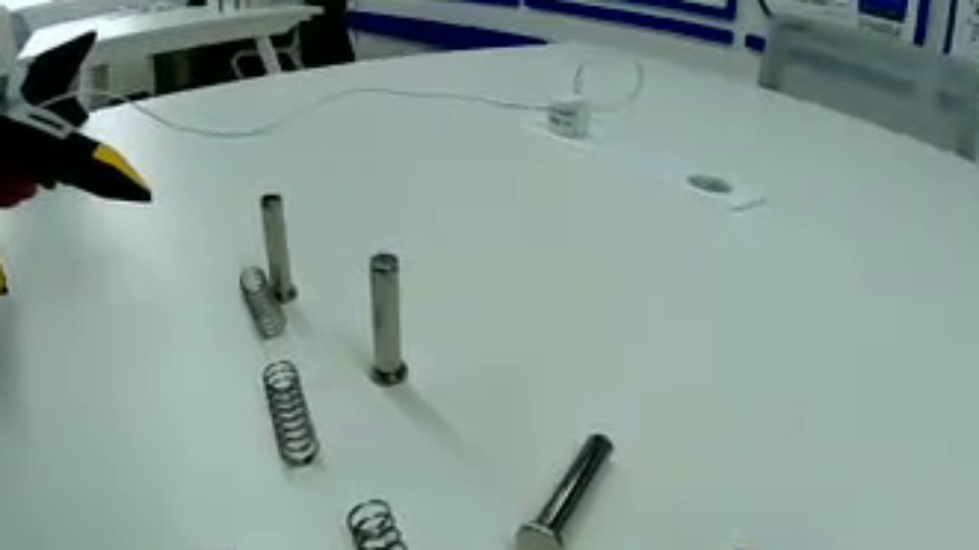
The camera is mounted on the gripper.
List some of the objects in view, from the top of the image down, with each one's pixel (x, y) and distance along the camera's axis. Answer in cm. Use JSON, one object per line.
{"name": "silver metal pin", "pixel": [282, 285], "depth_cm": 32.2}
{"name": "metal spring", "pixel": [258, 297], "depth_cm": 31.0}
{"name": "silver metal pin", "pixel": [388, 365], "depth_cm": 26.6}
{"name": "metal spring", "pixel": [297, 439], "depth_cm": 23.3}

